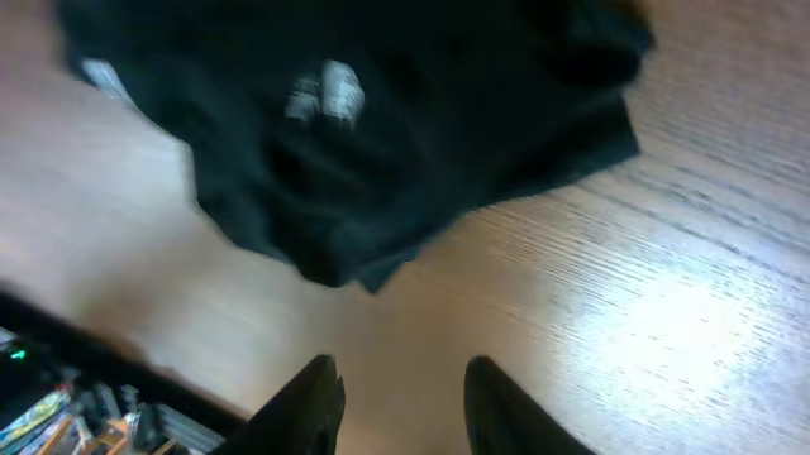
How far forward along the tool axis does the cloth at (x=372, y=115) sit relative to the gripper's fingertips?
0.083 metres
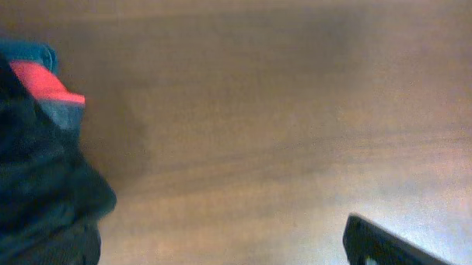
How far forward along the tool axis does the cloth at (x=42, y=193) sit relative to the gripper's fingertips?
0.120 metres
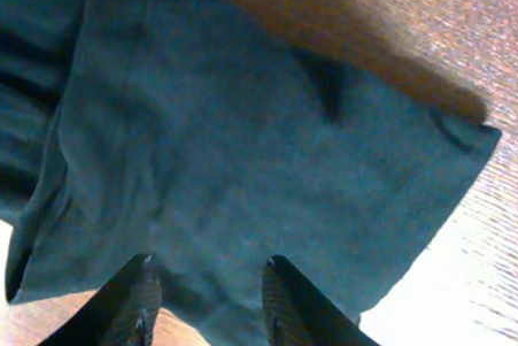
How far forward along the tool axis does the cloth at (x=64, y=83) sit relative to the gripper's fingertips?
0.091 metres
